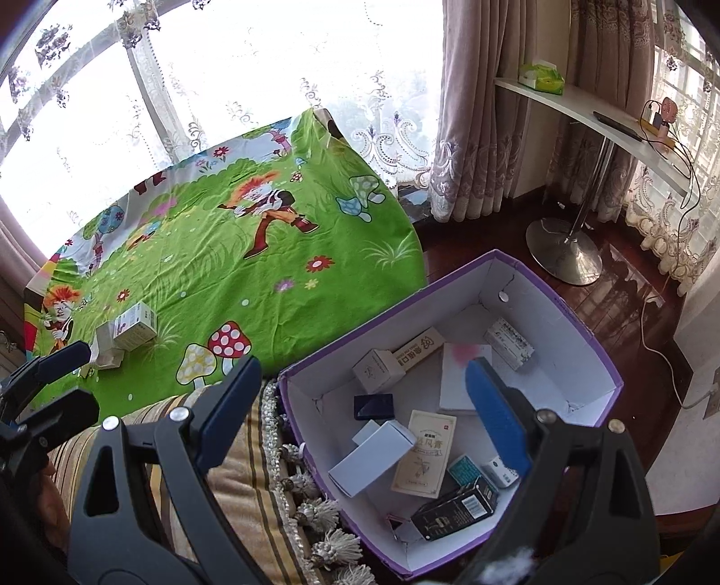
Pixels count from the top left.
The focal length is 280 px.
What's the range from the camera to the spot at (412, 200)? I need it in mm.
From the lens, the spot at (412, 200) is about 1205 millimeters away.

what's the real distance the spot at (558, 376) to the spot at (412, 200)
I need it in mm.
The straight-line distance between the spot at (558, 376) and the spot at (412, 200) is 1037 millimeters.

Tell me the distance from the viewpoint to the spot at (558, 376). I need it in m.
Looking through the camera, the spot at (558, 376) is about 0.292 meters away.

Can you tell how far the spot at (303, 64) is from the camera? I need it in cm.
The estimated depth of the spot at (303, 64) from the camera is 59.2 centimeters.

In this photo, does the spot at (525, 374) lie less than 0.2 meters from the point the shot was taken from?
No

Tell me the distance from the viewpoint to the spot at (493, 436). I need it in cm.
Seen from the camera, the spot at (493, 436) lies at a depth of 7.8 centimeters.

